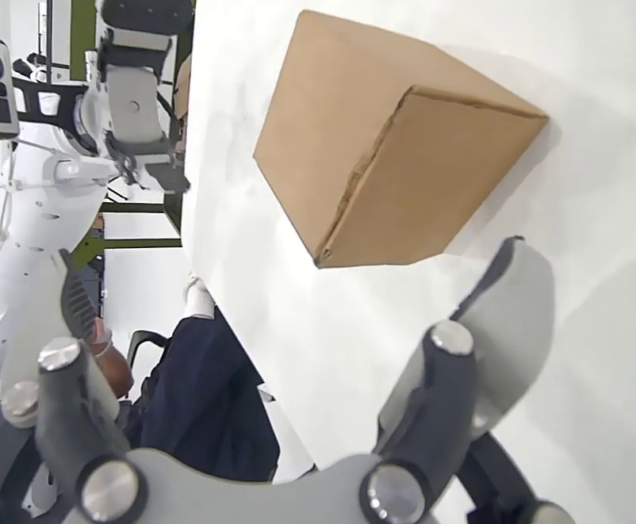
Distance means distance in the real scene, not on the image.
The direct distance between pixel (117, 121) and pixel (548, 453) works out to 316mm.
The direct distance between pixel (365, 208) and pixel (511, 291) works out to 72mm.
The direct distance between pixel (93, 437) and pixel (221, 434) works out to 560mm.
Comparing pixel (548, 453) and pixel (511, 291), the smaller distance from the camera belongs to pixel (511, 291).
The depth of pixel (321, 97) is 149mm.
Measured from the camera, the farther of pixel (221, 434) and pixel (117, 121) is pixel (221, 434).
